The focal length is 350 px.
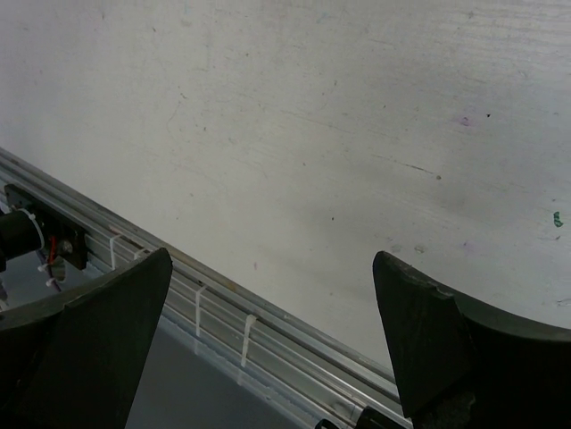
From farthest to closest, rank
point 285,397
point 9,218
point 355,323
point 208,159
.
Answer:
1. point 9,218
2. point 285,397
3. point 208,159
4. point 355,323

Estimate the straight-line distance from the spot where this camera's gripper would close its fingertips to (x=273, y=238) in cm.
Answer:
13.8

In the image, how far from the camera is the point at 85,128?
38.4 cm

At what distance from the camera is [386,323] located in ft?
0.425

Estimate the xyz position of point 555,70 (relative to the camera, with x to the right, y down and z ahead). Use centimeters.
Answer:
(12.5, -6.9, 16.0)

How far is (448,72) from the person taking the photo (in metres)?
0.183

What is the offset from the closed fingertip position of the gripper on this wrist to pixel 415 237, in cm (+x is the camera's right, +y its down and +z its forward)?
(8.9, -0.5, 7.3)

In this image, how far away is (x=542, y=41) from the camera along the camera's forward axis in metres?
0.159

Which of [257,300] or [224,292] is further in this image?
[224,292]

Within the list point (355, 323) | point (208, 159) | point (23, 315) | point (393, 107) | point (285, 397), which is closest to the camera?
point (23, 315)

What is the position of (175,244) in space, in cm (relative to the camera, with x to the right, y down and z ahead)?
(-11.5, 2.6, 36.4)

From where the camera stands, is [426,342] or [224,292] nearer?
[426,342]

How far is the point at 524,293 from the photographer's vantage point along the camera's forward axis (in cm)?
19.9

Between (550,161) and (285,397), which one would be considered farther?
(285,397)

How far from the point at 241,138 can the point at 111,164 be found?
19.0cm

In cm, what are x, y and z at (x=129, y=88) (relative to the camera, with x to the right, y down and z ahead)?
(-14.5, -12.1, 32.2)

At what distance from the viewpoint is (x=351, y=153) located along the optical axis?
0.227 metres

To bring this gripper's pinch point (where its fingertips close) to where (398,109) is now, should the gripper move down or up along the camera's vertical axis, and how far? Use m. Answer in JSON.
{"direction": "up", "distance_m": 0.081}

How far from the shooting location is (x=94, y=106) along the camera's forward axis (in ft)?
1.185

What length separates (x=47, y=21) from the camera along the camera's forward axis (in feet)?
1.165

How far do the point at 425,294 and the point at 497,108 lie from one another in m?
0.131

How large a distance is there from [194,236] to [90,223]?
0.204 m

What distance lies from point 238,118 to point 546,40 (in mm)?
189

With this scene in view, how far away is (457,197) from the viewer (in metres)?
0.201

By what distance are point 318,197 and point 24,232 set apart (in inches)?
17.64

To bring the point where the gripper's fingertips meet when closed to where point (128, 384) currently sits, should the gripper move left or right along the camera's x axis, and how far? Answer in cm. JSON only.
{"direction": "left", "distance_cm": 4.4}

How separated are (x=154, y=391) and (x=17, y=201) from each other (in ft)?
1.186
